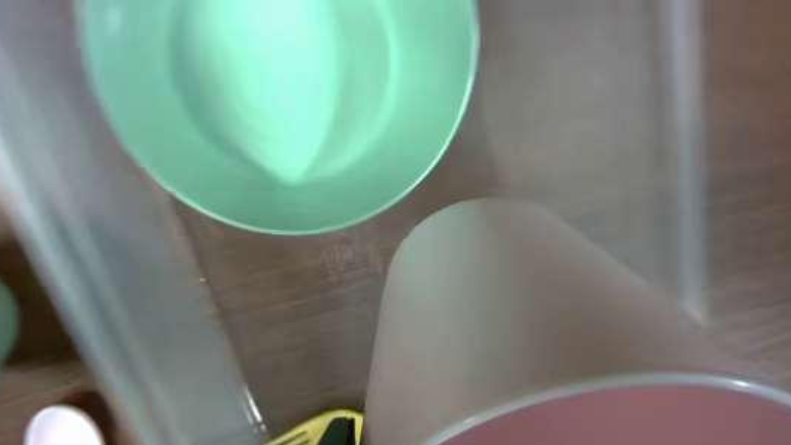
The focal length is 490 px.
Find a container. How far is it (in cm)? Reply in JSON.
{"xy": [220, 314], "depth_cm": 22.7}
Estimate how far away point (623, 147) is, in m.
0.248
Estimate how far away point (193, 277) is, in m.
0.220
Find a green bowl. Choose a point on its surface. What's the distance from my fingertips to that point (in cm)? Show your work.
Where the fingertips would meet: pixel (363, 441), depth ≈ 9.5 cm
Green bowl: pixel (285, 102), depth ≈ 19.4 cm
Forward = object depth - fingertip depth = 19.4 - 9.5 = 9.9 cm
Right of the fingertips ≈ -3.2 cm
Down from the fingertips ≈ -10.1 cm
Straight-line distance = √(forward² + right² + down²) = √(9.9² + (-3.2)² + (-10.1)²) = 14.5 cm
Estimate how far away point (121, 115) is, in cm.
15.0
